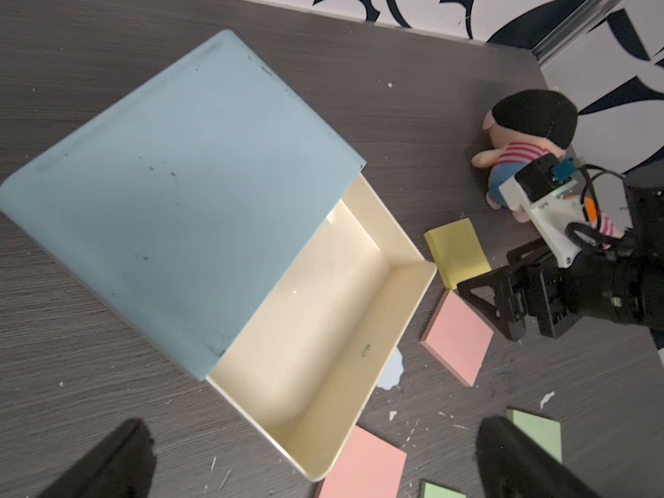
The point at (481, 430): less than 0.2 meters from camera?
yes
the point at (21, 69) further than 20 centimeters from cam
yes
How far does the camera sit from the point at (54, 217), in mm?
157 millimeters
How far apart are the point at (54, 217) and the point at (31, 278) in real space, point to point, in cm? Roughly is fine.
18 centimeters
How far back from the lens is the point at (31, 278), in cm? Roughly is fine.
28 centimeters
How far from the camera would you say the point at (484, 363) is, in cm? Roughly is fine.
46 centimeters
